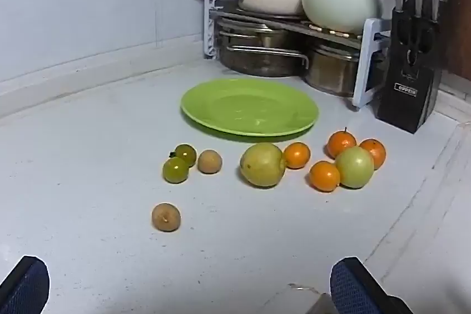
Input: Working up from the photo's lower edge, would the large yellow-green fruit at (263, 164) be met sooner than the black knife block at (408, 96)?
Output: Yes.
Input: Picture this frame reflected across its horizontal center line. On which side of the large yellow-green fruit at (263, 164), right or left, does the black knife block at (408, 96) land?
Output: Right.
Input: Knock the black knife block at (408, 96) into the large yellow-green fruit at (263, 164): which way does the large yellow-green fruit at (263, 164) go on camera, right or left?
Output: Left.
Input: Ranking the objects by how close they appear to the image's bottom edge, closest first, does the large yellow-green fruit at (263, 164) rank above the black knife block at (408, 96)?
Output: Yes.
